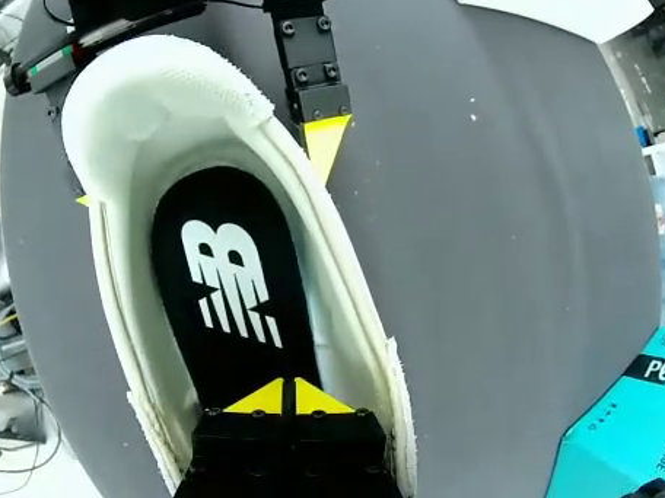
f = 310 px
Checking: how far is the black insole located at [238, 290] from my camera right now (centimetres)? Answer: Approximately 11.7 cm.
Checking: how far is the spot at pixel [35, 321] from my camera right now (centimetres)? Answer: Approximately 13.2 cm.
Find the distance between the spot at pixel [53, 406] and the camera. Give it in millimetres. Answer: Approximately 131 mm.
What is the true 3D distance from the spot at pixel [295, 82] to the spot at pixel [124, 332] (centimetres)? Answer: Approximately 10.7 cm.
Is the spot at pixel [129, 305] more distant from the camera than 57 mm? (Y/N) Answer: Y.
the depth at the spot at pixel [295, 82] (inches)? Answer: Approximately 4.2 in.
